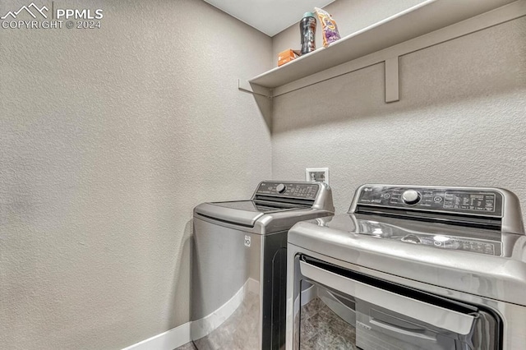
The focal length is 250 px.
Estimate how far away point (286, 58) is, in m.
1.676
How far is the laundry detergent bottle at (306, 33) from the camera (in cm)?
153.1
